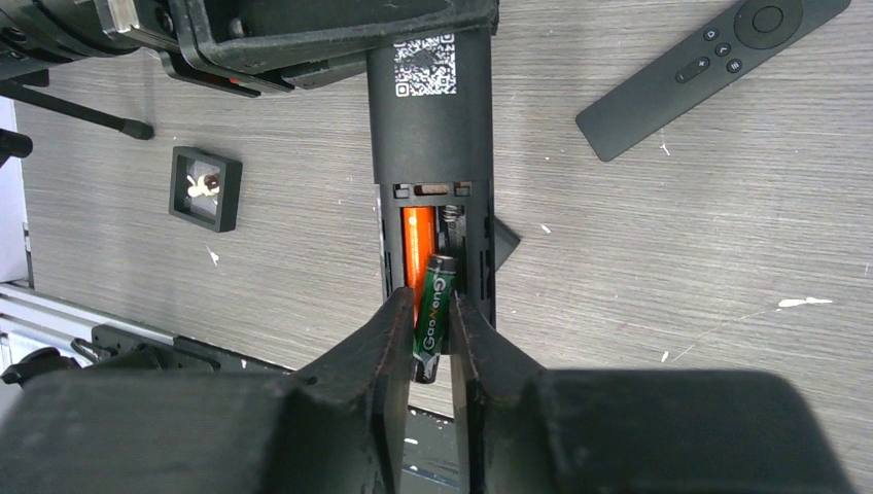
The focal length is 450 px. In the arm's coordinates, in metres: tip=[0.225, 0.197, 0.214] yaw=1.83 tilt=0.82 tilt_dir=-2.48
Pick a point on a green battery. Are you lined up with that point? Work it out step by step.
Green battery: pixel (431, 324)
Spot straight below the gripper: (429, 298)
Error right in the picture: about 0.002 m
Error up in the picture: about -0.008 m
Picture right, in the arm's axes = (cos(yaw), sin(yaw)) = (cos(1.83), sin(1.83)) = (-0.256, 0.967)
Picture up, in the arm's axes = (-sin(yaw), cos(yaw)) = (-0.967, -0.256)
Move = error right * picture right + error up * picture up = 0.002 * (-0.256, 0.967) + (-0.008) * (-0.967, -0.256) = (0.007, 0.004) m
Goal = tip + move = (0.225, 0.197) + (0.007, 0.004) = (0.232, 0.201) m
Length of the move = sqrt(0.007^2 + 0.004^2) = 0.008 m
Lined up (within 0.02 m)? 0.008 < 0.02, so yes
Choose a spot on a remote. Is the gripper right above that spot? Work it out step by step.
Remote: pixel (759, 26)
Spot straight below the gripper: (429, 298)
Error right in the picture: about 0.125 m
Error up in the picture: about 0.129 m
Picture right, in the arm's axes = (cos(yaw), sin(yaw)) = (cos(1.83), sin(1.83)) = (-0.256, 0.967)
Picture up, in the arm's axes = (-sin(yaw), cos(yaw)) = (-0.967, -0.256)
Move = error right * picture right + error up * picture up = 0.125 * (-0.256, 0.967) + 0.129 * (-0.967, -0.256) = (-0.157, 0.088) m
Goal = tip + move = (0.225, 0.197) + (-0.157, 0.088) = (0.068, 0.285) m
Length of the move = sqrt((-0.157)^2 + 0.088^2) = 0.180 m
Lined up (within 0.02 m)? 0.180 >= 0.02, so no
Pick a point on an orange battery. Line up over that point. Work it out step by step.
Orange battery: pixel (419, 216)
Spot straight below the gripper: (429, 298)
Error right in the picture: about -0.003 m
Error up in the picture: about 0.028 m
Picture right, in the arm's axes = (cos(yaw), sin(yaw)) = (cos(1.83), sin(1.83)) = (-0.256, 0.967)
Picture up, in the arm's axes = (-sin(yaw), cos(yaw)) = (-0.967, -0.256)
Move = error right * picture right + error up * picture up = -0.003 * (-0.256, 0.967) + 0.028 * (-0.967, -0.256) = (-0.026, -0.010) m
Goal = tip + move = (0.225, 0.197) + (-0.026, -0.010) = (0.199, 0.187) m
Length of the move = sqrt((-0.026)^2 + (-0.010)^2) = 0.028 m
Lined up before moving (within 0.02 m)? 0.028 >= 0.02, so no
